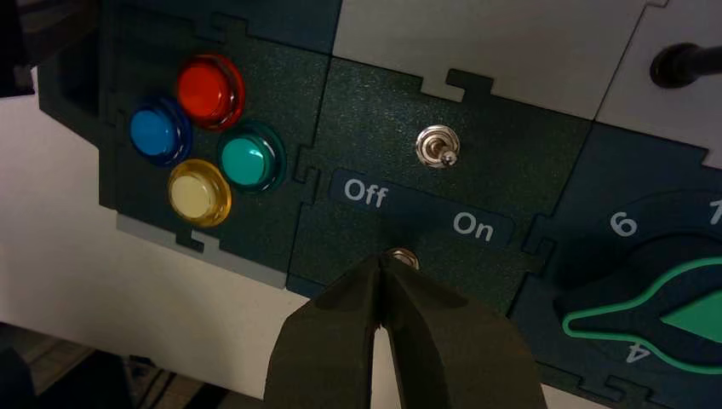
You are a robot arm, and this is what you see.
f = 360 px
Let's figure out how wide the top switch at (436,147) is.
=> That'd be about 1.7 cm.
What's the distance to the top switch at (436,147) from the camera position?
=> The top switch at (436,147) sits about 14.2 cm away.
